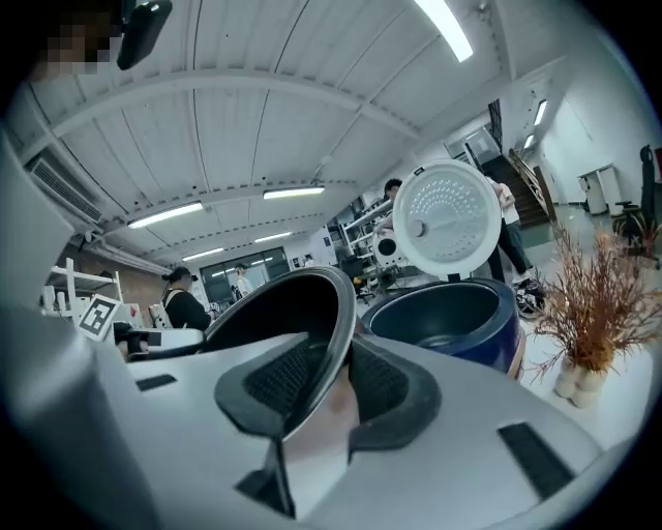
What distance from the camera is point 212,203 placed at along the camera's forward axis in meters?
2.175

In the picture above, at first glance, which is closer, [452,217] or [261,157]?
[452,217]

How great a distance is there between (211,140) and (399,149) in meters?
3.192

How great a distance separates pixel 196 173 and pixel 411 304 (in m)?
2.777

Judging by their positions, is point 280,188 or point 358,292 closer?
point 280,188

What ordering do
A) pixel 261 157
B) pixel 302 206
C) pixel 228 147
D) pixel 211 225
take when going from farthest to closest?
pixel 302 206 > pixel 211 225 > pixel 261 157 > pixel 228 147

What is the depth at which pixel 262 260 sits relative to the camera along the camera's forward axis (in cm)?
523.9

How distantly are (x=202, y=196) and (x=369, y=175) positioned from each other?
11.489 ft

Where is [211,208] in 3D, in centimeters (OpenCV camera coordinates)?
(-234.3, -100.3, 259.3)

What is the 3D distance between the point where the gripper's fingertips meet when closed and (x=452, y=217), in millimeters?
361

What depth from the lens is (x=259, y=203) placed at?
3.187 metres

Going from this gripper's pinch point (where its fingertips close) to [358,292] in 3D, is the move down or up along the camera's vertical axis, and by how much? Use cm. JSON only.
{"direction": "down", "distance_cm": 72.9}

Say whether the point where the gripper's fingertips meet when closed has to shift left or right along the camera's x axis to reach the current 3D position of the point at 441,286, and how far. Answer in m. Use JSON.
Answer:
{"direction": "right", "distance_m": 0.257}

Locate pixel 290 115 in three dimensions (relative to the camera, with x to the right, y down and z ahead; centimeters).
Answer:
(-47.0, -171.0, 144.1)

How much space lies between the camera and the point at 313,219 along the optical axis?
5.133m

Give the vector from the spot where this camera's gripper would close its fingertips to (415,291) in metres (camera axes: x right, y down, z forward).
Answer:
(0.208, 0.023, 0.231)

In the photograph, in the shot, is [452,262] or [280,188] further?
[280,188]

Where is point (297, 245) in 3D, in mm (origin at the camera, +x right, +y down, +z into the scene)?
(-1161, -480, 5531)

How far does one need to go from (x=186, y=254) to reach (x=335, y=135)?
4755mm

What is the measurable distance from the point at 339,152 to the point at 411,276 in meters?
2.855

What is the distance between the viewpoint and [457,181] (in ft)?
0.832

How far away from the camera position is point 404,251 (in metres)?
0.410

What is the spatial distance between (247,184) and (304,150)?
1.155 m

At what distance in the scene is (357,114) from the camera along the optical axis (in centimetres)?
152.3

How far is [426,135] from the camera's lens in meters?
2.123

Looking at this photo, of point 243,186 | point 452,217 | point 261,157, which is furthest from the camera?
point 243,186

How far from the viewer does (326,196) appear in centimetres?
403.4
